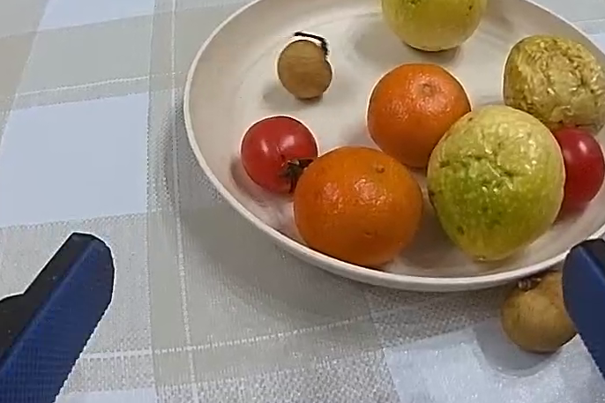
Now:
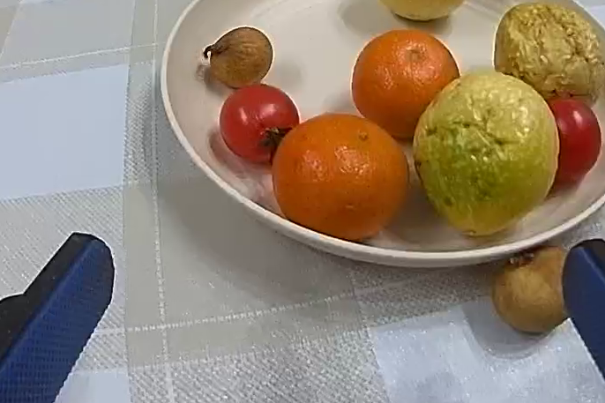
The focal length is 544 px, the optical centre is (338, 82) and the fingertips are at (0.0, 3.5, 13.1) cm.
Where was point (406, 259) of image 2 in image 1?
[420, 284]
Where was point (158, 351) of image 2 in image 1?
[185, 372]
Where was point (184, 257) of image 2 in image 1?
[207, 283]
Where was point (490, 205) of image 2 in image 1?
[500, 233]
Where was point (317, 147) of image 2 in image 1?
[337, 180]
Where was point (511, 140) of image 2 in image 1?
[519, 172]
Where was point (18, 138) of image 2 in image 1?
[42, 165]
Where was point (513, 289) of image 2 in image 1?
[521, 310]
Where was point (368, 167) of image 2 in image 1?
[385, 199]
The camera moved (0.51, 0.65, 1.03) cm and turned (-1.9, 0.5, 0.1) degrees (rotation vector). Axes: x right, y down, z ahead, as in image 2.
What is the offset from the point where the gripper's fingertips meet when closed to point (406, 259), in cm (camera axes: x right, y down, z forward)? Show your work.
Match in image 1: (420, 284)
Lens distortion: too large to triangulate
Depth by eye: about 18.5 cm
Right of the camera: about 2.4 cm
Down from the camera: about 6.3 cm
Offset = (right, down, depth) - fingertips = (2.4, 6.3, 18.5) - (0.0, 3.5, 13.1) = (2.4, 2.8, 5.4) cm
Is that point where the fingertips would close? no
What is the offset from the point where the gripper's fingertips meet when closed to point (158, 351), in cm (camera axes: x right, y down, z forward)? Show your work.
Match in image 1: (185, 372)
Lens distortion: too large to triangulate
Depth by eye: about 16.3 cm
Right of the camera: about -6.2 cm
Down from the camera: about 9.3 cm
Offset = (right, down, depth) - fingertips = (-6.2, 9.3, 16.3) - (0.0, 3.5, 13.1) = (-6.2, 5.8, 3.2) cm
Is that point where the fingertips would close? no
